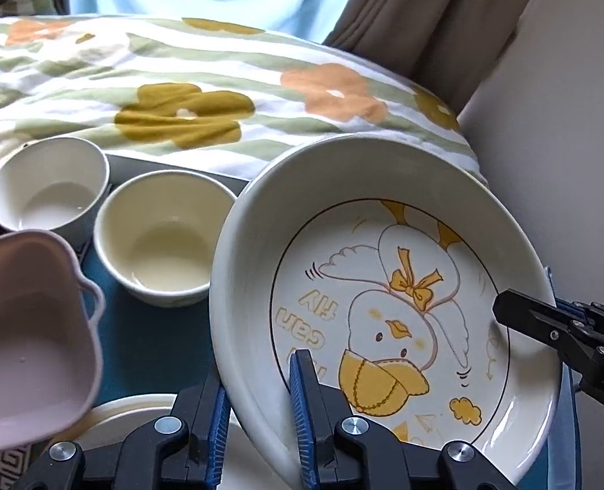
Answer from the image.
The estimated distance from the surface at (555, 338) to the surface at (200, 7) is 1470 mm.
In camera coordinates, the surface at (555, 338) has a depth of 134 mm.
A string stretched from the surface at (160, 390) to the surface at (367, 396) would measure 167 mm.
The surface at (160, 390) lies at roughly 224 mm from the camera.
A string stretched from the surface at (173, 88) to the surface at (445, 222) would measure 711 mm.
